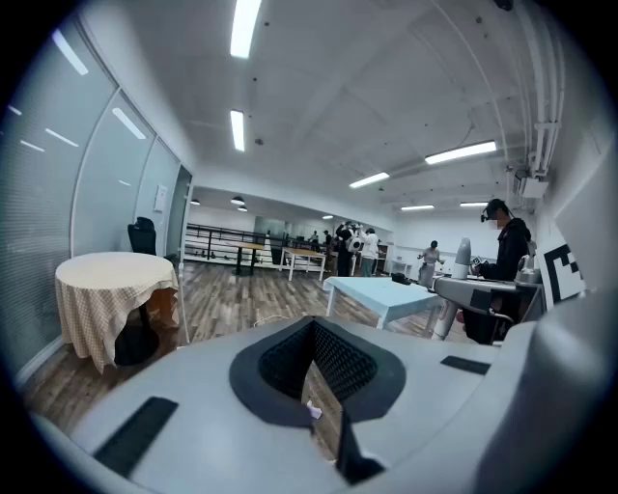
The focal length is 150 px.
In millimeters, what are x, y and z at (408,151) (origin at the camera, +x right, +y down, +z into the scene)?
(2399, -2295, 2850)

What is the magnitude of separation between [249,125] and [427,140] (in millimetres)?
4163

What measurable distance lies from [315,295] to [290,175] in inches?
142.99

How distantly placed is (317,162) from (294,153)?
77.1cm

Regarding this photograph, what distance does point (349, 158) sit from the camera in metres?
3.841

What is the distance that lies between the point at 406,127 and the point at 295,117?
2350mm

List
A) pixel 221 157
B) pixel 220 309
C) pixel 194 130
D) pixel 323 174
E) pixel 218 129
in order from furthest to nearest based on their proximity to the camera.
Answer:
pixel 323 174
pixel 221 157
pixel 218 129
pixel 194 130
pixel 220 309

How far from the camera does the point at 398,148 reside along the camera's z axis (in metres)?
2.861

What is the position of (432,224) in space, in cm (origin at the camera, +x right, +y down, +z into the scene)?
(514.9, -87.8, 518.5)

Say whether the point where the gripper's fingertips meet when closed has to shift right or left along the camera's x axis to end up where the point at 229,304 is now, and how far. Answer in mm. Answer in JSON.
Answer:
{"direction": "left", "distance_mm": 1239}

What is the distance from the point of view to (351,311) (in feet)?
7.985

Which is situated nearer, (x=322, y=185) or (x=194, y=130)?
(x=194, y=130)

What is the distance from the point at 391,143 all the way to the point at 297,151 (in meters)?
2.577

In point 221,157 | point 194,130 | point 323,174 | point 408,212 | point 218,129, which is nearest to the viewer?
point 194,130

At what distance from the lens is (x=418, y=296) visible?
1202 millimetres

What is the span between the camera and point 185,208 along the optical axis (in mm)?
3089

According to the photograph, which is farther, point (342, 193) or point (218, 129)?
point (342, 193)

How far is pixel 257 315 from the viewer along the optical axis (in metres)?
1.842

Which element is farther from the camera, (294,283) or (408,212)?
(408,212)

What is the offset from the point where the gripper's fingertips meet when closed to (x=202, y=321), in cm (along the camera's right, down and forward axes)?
(-129.6, 85.8, 126.1)

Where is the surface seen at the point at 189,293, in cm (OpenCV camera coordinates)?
(-193.8, 78.3, 186.9)

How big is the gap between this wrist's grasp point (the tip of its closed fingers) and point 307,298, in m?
2.807

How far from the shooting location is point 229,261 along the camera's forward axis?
13.226ft

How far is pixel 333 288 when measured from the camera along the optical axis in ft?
5.236

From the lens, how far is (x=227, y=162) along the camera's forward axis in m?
3.509

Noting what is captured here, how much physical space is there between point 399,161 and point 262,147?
12.925ft

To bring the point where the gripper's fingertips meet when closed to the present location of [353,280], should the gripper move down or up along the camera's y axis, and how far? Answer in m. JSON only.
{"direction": "down", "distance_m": 0.355}
